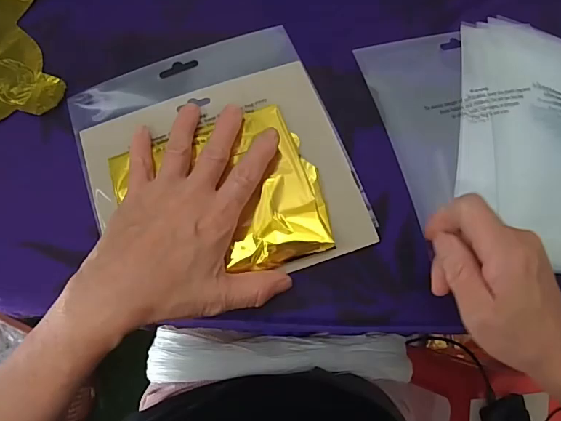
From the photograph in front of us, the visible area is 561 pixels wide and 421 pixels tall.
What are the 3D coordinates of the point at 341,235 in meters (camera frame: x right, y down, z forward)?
(0.044, 0.017, 0.321)

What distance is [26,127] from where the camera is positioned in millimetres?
344

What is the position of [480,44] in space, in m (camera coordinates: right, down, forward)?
(0.192, -0.159, 0.373)

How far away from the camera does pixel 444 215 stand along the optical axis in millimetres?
268

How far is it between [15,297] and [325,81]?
307 mm

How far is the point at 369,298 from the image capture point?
318 mm

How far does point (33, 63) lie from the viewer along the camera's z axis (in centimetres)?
35.9

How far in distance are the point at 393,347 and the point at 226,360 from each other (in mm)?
221

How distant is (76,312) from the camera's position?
0.248 meters

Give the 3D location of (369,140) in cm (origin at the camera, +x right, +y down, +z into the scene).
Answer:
(7.2, -5.6, 35.0)

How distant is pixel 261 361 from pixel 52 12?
1.440 ft

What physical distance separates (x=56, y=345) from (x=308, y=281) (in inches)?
7.01

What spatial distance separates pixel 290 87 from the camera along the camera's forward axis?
0.360 meters

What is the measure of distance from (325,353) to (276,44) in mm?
345

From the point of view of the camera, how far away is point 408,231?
331mm

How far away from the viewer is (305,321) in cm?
31.5

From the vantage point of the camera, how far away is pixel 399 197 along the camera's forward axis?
1.108 feet
